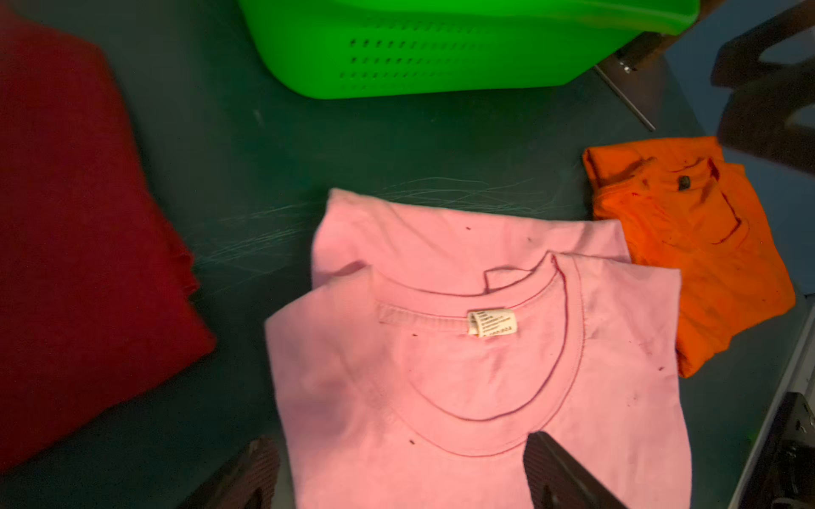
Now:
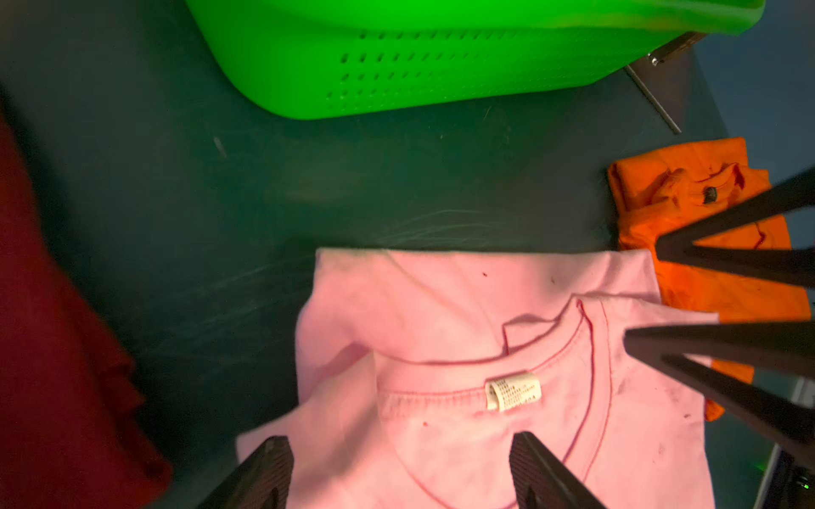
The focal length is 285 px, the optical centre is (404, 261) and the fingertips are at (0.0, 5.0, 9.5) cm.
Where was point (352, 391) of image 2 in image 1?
[353, 290]
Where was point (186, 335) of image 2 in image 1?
[229, 249]
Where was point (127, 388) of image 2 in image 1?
[190, 274]
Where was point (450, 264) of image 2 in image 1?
[438, 217]
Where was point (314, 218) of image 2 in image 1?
[328, 173]
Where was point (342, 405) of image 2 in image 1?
[346, 298]
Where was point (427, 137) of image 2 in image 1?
[422, 120]
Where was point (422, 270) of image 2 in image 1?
[414, 218]
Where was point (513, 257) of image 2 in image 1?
[494, 217]
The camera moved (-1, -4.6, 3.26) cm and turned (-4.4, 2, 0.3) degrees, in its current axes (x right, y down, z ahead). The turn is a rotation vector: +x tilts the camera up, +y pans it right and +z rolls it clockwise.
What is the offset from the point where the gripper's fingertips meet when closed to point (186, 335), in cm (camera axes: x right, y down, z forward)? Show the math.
In image 1: (229, 249)
Lens distortion: small
With the camera's turn undone = (229, 249) rotated by (4.4, -2, -0.3) degrees = (214, 227)
Disparity in y = 227 − 335 = -108 px
Pixels from centre = 227 − 261 = -34 px
Depth = (focal length × move down − pixels from centre × move ahead) ÷ disparity = (285 × (-4.6) − (-34) × 3.26) ÷ (-108) = (-1311 − (-110.84)) ÷ (-108) = -1200.16 ÷ (-108) = 11.1 cm
Right of the camera ≈ -8.5 cm
Down from the camera ≈ 2.7 cm
Offset = (right, down, depth) − fingertips = (-8.5, 2.7, 11.1) − (0.0, 5.0, 9.5) = (-8.5, -2.3, 1.6) cm
Would the fingertips close on that exact spot? no
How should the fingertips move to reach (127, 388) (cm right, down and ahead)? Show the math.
In image 1: (190, 274)
Lens distortion: small
With the camera's turn undone = (190, 274) rotated by (4.4, -2, -0.3) degrees = (174, 253)
Disparity in y = 253 − 388 = -135 px
Pixels from centre = 253 − 261 = -8 px
Depth = (focal length × move down − pixels from centre × move ahead) ÷ disparity = (285 × (-4.6) − (-8) × 3.26) ÷ (-135) = (-1311 − (-26.08)) ÷ (-135) = -1284.92 ÷ (-135) = 9.5 cm
Right of the camera ≈ -9.3 cm
Down from the camera ≈ 4.0 cm
Offset = (right, down, depth) − fingertips = (-9.3, 4.0, 9.5) − (0.0, 5.0, 9.5) = (-9.3, -1.0, 0.0) cm
Would the fingertips close on that exact spot? no
